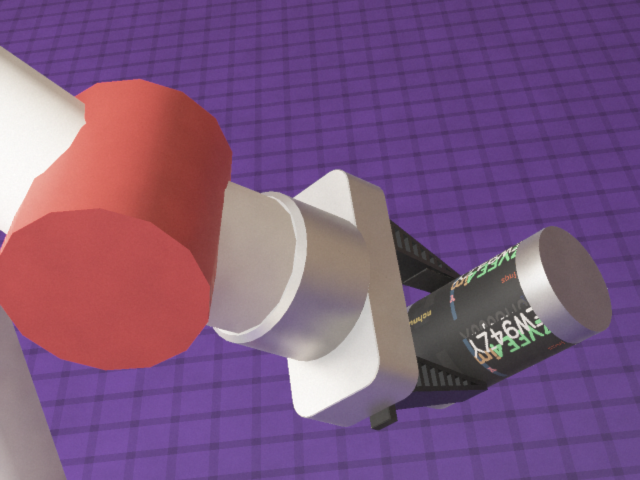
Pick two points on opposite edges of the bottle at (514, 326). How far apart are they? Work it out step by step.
True span ≈ 5.9 cm
Edge pixels: (483, 263), (533, 364)
Apparent span = √((533 − 483)² + (364 − 263)²) = 113 px
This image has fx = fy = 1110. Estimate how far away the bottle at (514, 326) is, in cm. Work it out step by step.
Depth = focal length × true span / apparent span = 1110 × 5.9 / 113 = 58.0 cm
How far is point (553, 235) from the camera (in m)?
0.58
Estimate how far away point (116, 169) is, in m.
0.43
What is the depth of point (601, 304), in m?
0.58
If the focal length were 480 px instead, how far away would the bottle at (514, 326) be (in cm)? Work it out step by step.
Depth = focal length × true span / apparent span = 480 × 5.9 / 113 = 25.1 cm
